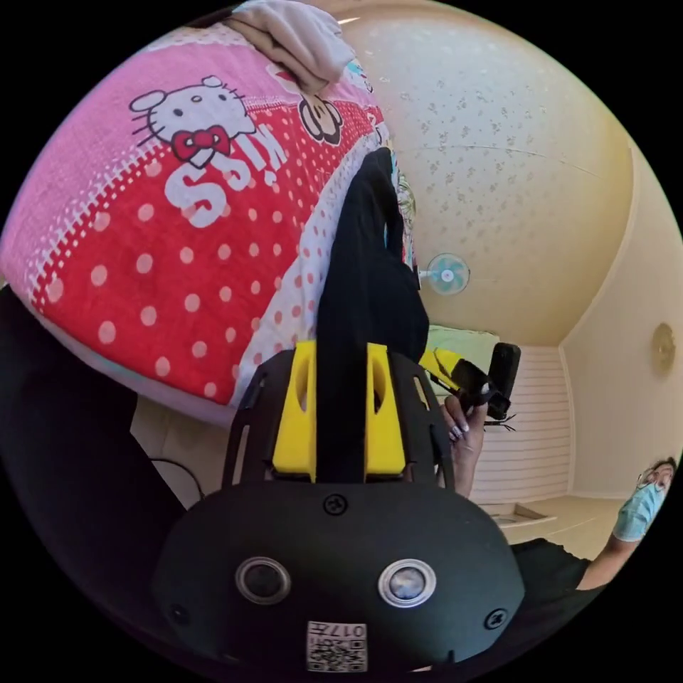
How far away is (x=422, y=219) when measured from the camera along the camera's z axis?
1257 millimetres

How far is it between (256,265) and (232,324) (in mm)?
37

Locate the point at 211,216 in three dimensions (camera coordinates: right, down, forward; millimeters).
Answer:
(-65, -65, 72)

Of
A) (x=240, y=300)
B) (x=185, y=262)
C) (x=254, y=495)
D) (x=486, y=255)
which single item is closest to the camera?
(x=254, y=495)

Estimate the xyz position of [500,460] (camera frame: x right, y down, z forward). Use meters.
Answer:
(1.764, 1.261, 1.660)

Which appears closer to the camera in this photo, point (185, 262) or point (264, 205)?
point (185, 262)

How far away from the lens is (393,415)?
79mm

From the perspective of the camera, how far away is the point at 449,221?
3.945 ft

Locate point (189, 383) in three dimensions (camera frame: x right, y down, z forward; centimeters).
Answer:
(-7.3, 1.6, 7.6)

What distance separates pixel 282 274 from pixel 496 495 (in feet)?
9.14

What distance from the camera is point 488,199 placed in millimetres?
948

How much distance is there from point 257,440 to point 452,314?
2373mm

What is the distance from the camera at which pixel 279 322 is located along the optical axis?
0.424ft

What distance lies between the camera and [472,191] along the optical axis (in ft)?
3.10

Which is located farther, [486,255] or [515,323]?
[515,323]

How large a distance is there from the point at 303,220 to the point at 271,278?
0.07 meters

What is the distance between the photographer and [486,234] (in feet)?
3.86

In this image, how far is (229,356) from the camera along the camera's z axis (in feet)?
0.32

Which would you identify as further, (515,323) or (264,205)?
(515,323)

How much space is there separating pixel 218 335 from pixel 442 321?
2462 mm

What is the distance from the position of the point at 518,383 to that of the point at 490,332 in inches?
29.25

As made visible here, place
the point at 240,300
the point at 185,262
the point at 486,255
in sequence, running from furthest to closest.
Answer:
the point at 486,255
the point at 240,300
the point at 185,262

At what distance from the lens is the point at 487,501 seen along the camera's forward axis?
1508mm
